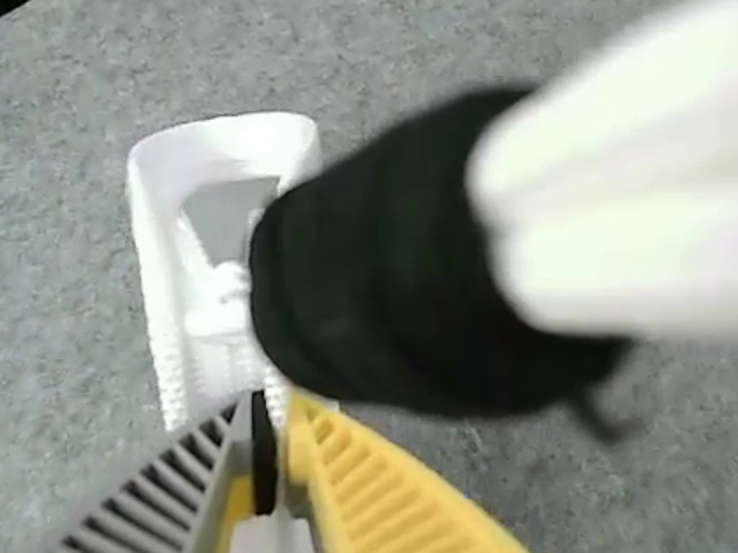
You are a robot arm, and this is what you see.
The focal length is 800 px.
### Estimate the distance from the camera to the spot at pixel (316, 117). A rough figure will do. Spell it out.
thirty-six centimetres

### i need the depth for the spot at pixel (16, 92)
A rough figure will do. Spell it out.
thirty-eight centimetres

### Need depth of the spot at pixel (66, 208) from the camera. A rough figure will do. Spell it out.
thirty-six centimetres

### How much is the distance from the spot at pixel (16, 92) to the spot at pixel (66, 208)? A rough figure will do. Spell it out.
seven centimetres

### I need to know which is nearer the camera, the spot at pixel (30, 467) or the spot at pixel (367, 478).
the spot at pixel (367, 478)

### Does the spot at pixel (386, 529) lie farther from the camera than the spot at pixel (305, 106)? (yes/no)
no

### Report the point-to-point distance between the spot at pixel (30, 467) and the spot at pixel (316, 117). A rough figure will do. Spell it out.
nineteen centimetres

